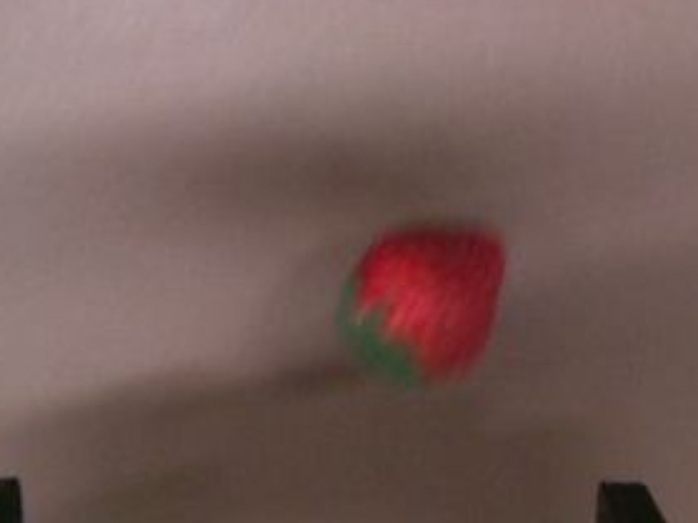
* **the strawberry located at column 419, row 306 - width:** 3.2 cm
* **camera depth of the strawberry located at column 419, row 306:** 19.5 cm
